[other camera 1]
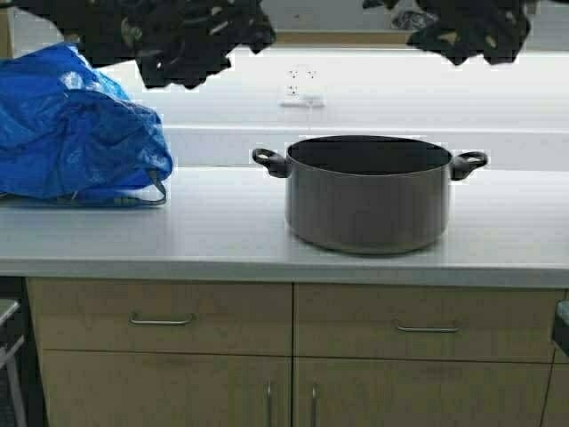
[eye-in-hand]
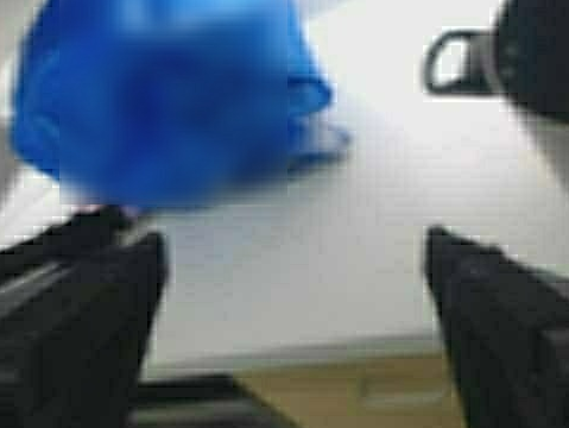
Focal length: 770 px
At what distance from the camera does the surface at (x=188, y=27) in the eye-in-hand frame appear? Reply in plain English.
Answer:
737 mm from the camera.
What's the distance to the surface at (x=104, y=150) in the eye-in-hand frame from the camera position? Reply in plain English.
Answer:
815 mm or so.
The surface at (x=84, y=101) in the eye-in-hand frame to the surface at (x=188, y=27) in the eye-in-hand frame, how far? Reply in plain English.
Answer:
It comes to 134 mm.
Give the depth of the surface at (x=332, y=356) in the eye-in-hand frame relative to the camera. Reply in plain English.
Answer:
Its depth is about 623 mm.
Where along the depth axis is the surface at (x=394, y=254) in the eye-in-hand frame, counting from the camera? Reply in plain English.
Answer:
Roughly 653 mm from the viewpoint.
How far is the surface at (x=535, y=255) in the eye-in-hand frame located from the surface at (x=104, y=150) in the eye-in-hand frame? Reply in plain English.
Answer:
Somewhere around 466 mm.
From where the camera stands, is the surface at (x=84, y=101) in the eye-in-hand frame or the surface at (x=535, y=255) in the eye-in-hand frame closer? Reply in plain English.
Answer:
The surface at (x=535, y=255) in the eye-in-hand frame is the nearer one.
